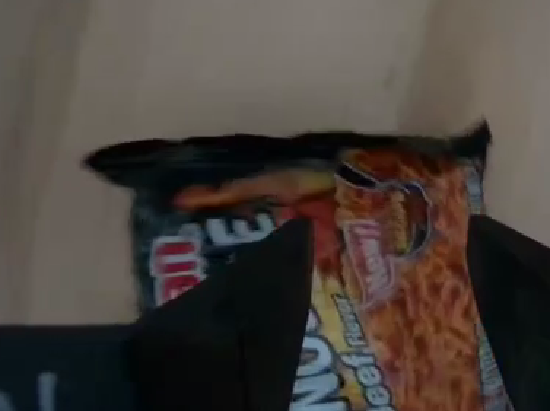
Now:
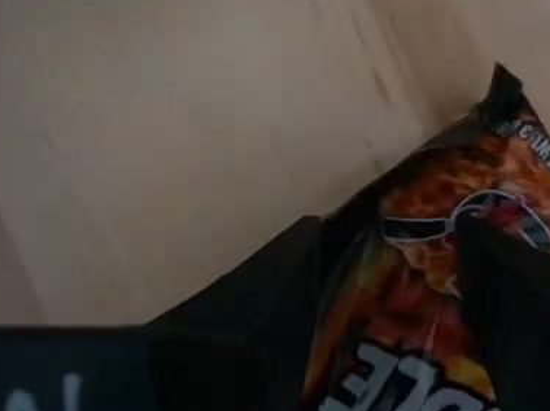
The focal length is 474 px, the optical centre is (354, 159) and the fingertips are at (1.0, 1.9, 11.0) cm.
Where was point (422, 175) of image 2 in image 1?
[383, 151]
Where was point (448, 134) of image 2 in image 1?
[419, 141]
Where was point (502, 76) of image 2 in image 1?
[482, 132]
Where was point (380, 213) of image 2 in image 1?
[340, 156]
